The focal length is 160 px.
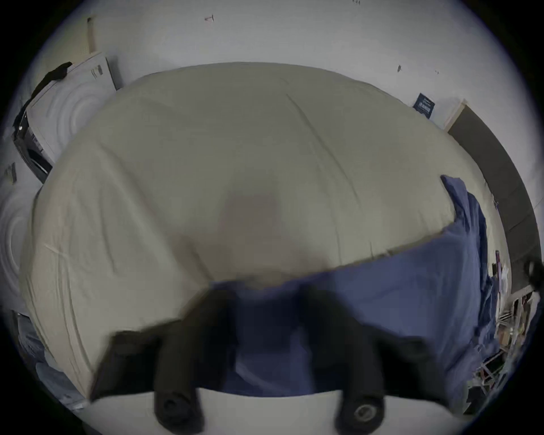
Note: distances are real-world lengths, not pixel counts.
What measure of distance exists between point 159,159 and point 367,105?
469 mm

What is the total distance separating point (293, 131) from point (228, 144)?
0.279 feet

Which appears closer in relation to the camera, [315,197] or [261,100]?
[315,197]

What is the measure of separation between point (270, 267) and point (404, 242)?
0.15 meters

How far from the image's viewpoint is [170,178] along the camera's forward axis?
0.449 ft

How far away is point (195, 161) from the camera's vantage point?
5.86 inches

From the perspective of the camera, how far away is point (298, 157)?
0.537ft

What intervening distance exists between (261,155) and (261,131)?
47mm

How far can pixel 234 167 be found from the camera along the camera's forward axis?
5.86 inches

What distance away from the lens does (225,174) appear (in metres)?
0.14

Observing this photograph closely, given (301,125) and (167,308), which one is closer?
(167,308)

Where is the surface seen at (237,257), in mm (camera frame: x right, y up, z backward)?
(-25, -28, -112)

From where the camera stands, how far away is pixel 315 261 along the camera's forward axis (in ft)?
0.38

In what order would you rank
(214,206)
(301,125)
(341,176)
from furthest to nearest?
(301,125) > (341,176) > (214,206)

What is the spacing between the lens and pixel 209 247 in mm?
113

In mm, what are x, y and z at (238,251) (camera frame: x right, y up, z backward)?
(-24, -24, -114)

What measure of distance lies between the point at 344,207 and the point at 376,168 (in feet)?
0.31

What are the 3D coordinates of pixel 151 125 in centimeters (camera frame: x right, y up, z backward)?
(-19.4, 14.9, -18.1)

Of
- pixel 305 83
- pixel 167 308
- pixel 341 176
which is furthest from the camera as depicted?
pixel 305 83

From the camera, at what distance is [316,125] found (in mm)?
202

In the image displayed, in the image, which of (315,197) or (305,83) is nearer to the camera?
(315,197)

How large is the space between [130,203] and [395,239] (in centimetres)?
27.2

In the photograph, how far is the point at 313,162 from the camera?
0.16 m
